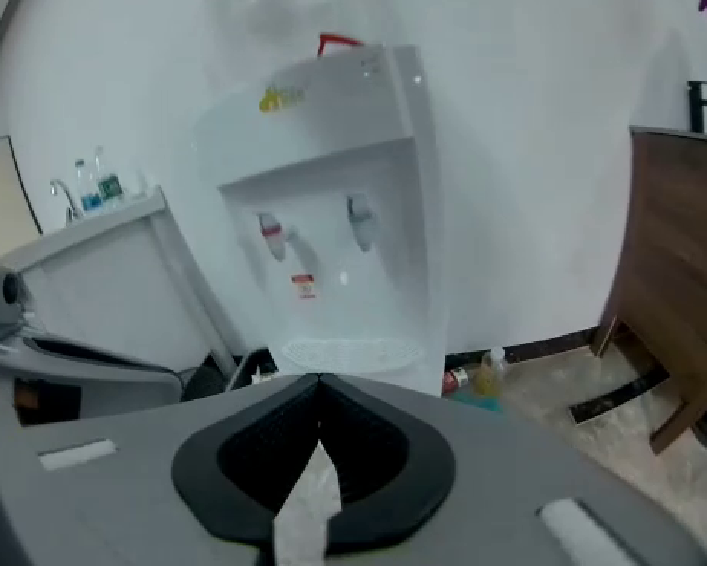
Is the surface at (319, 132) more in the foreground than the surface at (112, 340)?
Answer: yes
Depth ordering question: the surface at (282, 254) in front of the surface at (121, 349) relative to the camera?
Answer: yes
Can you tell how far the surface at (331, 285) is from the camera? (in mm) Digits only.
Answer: 329
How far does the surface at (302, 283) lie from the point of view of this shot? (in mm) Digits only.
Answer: 336
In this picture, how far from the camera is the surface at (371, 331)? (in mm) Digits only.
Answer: 360
